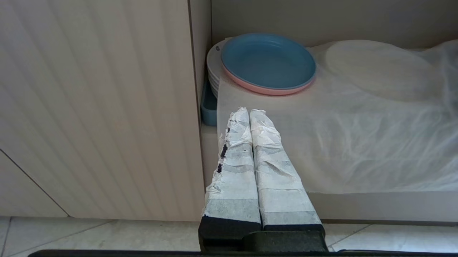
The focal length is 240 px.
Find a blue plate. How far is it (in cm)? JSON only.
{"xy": [264, 58], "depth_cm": 50.3}
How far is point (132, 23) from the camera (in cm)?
27.7
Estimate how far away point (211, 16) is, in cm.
61.5
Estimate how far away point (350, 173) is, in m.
0.49
